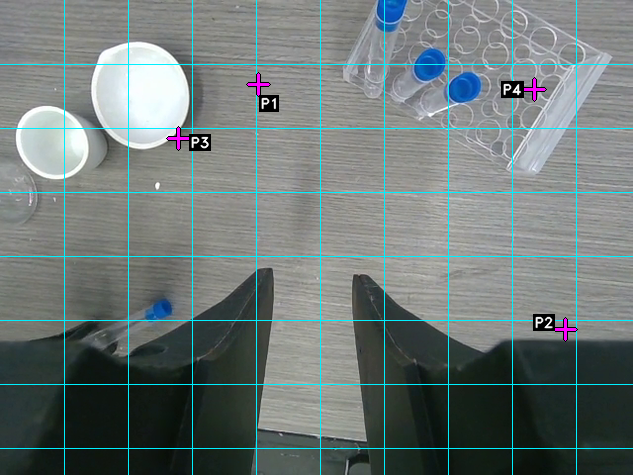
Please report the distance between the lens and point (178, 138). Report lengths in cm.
27.1

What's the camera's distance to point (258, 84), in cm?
26.1

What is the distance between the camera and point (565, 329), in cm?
28.4

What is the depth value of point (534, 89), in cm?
25.1

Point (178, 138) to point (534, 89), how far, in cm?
24.2

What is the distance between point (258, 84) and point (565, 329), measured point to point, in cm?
28.3

